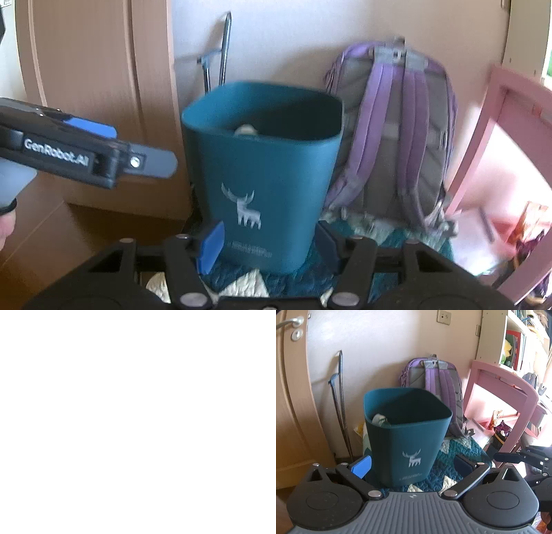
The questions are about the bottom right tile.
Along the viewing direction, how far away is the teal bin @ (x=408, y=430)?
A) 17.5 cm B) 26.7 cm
B) 26.7 cm
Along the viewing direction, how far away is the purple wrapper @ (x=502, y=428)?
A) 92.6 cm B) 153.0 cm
A) 92.6 cm
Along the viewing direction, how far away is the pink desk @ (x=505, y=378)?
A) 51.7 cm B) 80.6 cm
A) 51.7 cm
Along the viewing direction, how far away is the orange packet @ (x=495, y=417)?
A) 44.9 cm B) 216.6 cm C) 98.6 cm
C) 98.6 cm
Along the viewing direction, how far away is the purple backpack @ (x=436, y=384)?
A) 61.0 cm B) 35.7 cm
A) 61.0 cm
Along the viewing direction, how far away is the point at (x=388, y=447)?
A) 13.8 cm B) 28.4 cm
B) 28.4 cm
